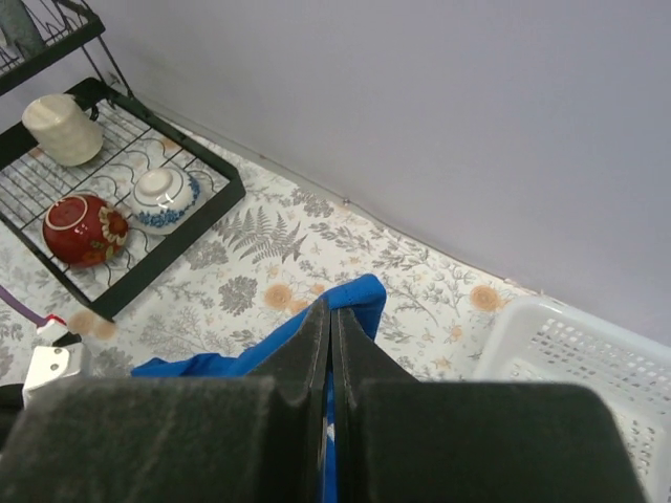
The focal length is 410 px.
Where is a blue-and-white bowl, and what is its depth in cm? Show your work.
Pixel: (166, 194)
Opposite edges: (139, 223), (188, 174)
Size in the image = sqrt((188 - 139)^2 + (223 - 174)^2) = 69 px
Real size: about 10.3 cm
Distance = focal length * real size / size in the image = 410 * 10.3 / 69 = 61.2 cm
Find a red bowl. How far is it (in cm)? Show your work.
Pixel: (85, 231)
Opposite edges: (56, 203), (110, 257)
Size in the image = sqrt((110 - 56)^2 + (257 - 203)^2) = 76 px
Real size: about 10.5 cm
Distance = focal length * real size / size in the image = 410 * 10.5 / 76 = 56.6 cm
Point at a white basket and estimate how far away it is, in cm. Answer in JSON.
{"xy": [543, 340], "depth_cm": 48.9}
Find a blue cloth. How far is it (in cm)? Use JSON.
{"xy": [364, 293], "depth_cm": 13.6}
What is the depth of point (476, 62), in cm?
37.8
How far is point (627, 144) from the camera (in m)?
0.35
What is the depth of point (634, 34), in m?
0.29
